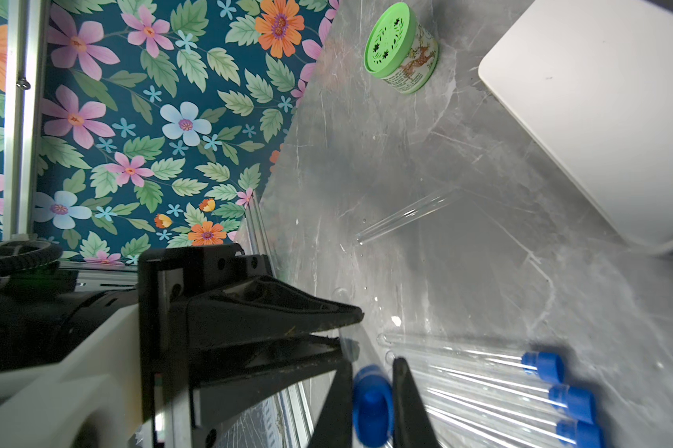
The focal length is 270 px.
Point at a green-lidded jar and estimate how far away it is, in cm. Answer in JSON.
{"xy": [401, 47], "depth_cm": 25.7}
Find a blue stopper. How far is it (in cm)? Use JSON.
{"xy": [580, 432], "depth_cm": 14.3}
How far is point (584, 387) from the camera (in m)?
0.15
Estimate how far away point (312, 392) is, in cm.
34.5
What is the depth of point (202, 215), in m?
0.69
